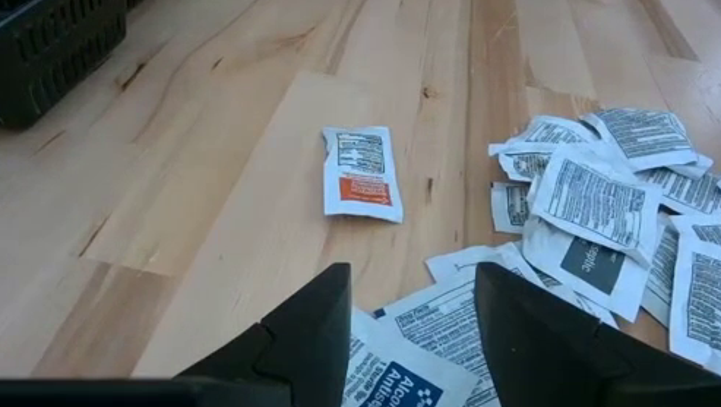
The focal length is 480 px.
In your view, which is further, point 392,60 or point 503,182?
point 392,60

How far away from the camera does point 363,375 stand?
143mm

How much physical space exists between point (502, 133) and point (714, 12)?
309mm

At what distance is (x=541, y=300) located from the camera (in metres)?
0.08

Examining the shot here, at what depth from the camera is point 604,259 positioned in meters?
0.18

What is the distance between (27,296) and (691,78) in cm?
38.4

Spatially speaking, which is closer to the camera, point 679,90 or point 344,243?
point 344,243

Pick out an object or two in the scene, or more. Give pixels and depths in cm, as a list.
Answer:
- packets (633, 230): 18.4 cm
- table (225, 157): 21.4 cm

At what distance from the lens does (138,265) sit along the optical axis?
17.0 cm

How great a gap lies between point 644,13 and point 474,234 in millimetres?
315

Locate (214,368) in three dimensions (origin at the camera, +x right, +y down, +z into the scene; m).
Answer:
(-0.019, 0.021, 0.061)

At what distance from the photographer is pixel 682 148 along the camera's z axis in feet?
0.75

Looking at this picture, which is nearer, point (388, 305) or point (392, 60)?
point (388, 305)

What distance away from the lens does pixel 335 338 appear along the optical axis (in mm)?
82

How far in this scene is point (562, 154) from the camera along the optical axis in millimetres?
209

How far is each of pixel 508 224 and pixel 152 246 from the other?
0.14m

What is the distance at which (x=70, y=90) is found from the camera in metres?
0.23

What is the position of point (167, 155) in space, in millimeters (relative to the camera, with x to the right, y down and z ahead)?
(-85, -21, 211)
